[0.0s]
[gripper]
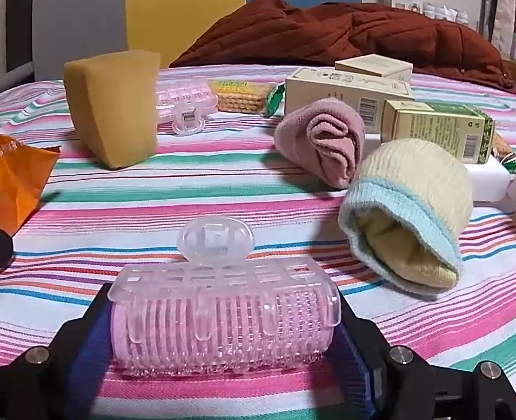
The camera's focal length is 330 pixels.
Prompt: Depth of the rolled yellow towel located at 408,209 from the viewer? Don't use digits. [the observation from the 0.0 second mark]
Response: one hundred fifteen millimetres

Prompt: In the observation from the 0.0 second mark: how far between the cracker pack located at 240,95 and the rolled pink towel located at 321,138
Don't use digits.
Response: one hundred forty-eight millimetres

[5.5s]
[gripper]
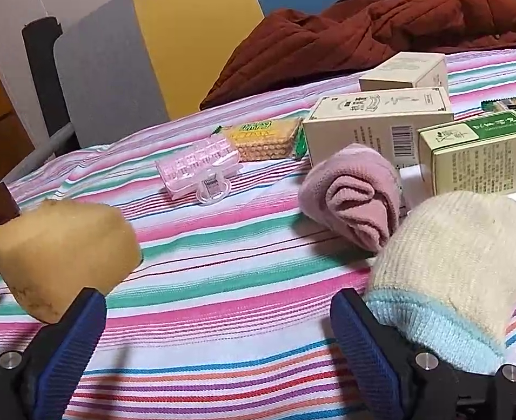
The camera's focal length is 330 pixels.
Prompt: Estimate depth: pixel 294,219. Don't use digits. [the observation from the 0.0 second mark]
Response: one hundred sixty-seven millimetres

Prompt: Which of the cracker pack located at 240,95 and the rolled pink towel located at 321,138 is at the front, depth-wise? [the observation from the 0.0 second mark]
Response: the rolled pink towel

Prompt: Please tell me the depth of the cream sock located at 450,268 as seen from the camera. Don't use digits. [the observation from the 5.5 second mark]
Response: eighty-seven millimetres

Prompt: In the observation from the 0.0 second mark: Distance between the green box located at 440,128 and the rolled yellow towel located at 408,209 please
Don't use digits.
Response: eighty-three millimetres

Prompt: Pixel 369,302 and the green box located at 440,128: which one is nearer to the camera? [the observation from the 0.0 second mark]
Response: pixel 369,302

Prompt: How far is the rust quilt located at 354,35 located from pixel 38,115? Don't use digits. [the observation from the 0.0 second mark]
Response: four hundred fifty-four millimetres

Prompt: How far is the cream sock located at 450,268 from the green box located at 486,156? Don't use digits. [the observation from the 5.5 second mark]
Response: sixty-seven millimetres

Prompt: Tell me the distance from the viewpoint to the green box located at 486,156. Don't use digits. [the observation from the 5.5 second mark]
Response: one hundred twenty millimetres

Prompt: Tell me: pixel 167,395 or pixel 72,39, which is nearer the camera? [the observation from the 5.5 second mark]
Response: pixel 167,395

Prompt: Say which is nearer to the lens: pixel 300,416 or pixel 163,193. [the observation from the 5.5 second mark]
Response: pixel 300,416

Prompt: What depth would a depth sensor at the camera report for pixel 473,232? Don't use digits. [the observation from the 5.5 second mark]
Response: ninety-three millimetres

